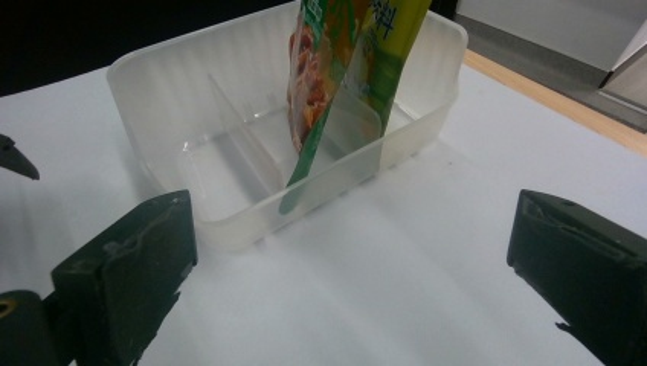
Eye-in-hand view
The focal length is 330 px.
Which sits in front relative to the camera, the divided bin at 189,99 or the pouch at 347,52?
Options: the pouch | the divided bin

the pouch

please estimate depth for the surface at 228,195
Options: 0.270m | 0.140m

0.270m

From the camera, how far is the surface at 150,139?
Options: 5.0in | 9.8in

9.8in

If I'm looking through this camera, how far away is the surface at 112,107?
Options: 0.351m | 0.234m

0.351m

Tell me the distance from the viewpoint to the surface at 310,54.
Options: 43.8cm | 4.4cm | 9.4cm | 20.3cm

20.3cm

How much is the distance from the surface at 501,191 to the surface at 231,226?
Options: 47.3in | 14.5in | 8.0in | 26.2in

8.0in

